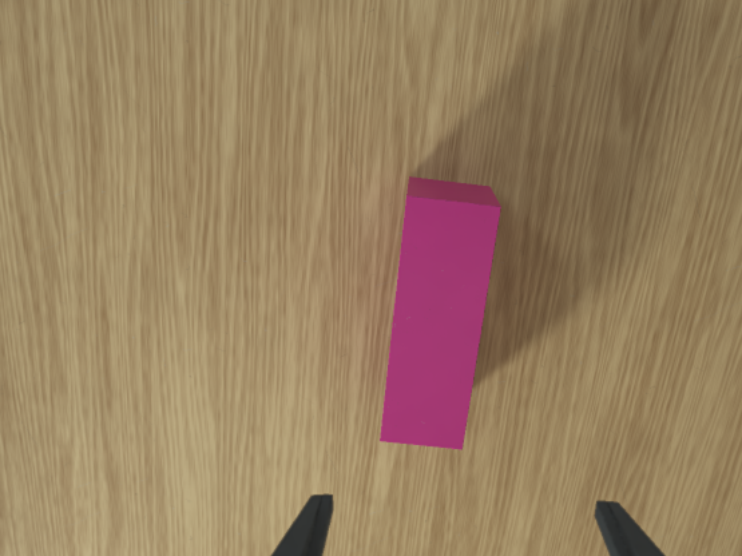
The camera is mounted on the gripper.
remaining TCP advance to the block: 19.1 centimeters
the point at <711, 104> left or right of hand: right
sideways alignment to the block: 0.4 centimeters left
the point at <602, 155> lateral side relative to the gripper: right
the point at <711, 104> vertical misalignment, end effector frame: 8.5 centimeters up
